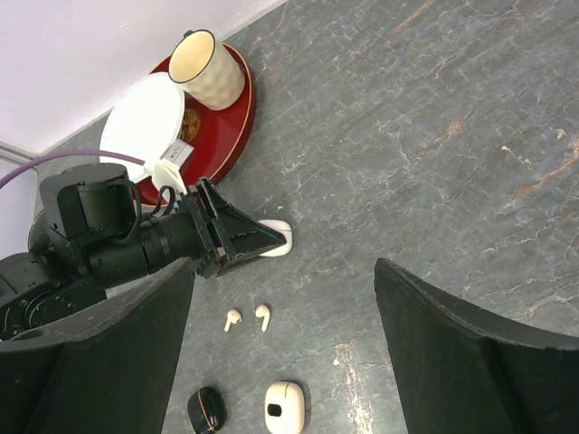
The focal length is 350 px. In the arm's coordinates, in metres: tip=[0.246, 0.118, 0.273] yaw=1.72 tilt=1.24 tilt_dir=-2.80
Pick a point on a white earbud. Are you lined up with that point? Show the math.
White earbud: at (262, 312)
Going straight down, the gripper lands at: (408, 307)
Offset right in the image: about -0.170 m
Offset up in the image: about 0.001 m
Image right, in the arm's axes = (cos(yaw), sin(yaw)) = (cos(1.72), sin(1.72)) = (-0.149, 0.989)
Image up, in the arm's axes = (-sin(yaw), cos(yaw)) = (-0.989, -0.149)
Move = offset right * image right + offset up * image up = -0.170 * (-0.149, 0.989) + 0.001 * (-0.989, -0.149) = (0.024, -0.168) m
Goal = tip + move = (0.246, 0.118) + (0.024, -0.168) = (0.270, -0.050) m
Distance to move = sqrt(0.024^2 + (-0.168)^2) = 0.170 m
Lined up (within 0.02 m)? 0.170 >= 0.02, so no
